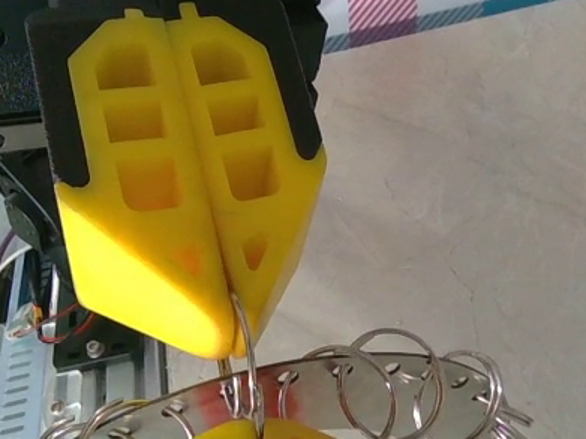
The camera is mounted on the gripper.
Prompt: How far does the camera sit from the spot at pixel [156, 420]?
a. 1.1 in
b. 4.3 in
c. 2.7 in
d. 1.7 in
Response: b

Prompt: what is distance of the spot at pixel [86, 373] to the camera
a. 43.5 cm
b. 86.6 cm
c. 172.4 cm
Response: a

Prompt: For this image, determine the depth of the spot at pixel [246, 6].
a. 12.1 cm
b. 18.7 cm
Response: a

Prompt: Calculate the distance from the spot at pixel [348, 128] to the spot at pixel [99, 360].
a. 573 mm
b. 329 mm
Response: b

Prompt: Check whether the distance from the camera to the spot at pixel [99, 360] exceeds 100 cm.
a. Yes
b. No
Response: b

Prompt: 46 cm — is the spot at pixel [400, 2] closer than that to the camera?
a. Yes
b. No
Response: b

